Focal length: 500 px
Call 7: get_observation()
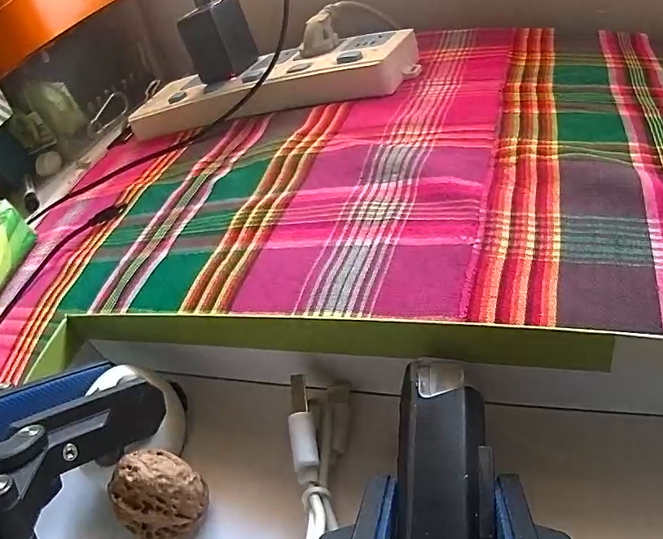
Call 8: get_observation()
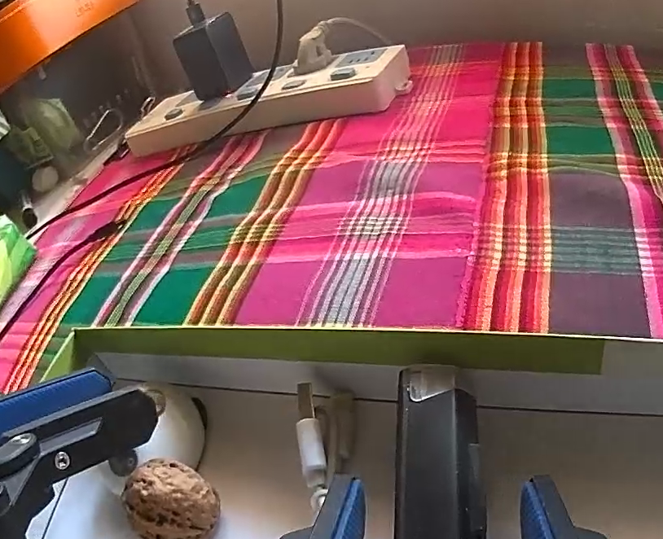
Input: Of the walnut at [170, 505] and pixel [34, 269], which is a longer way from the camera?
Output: Pixel [34, 269]
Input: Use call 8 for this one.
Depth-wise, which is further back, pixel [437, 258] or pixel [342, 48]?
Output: Pixel [342, 48]
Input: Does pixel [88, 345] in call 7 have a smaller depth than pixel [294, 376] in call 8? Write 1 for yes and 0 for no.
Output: 0
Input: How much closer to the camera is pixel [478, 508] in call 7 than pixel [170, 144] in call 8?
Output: 323 mm
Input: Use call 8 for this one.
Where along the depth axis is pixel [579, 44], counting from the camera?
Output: ~355 mm
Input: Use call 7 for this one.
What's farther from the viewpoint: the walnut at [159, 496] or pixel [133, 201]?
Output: Pixel [133, 201]
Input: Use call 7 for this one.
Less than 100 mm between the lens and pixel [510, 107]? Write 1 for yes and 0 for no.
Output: 0
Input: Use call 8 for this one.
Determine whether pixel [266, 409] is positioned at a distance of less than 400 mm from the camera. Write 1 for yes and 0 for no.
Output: 1
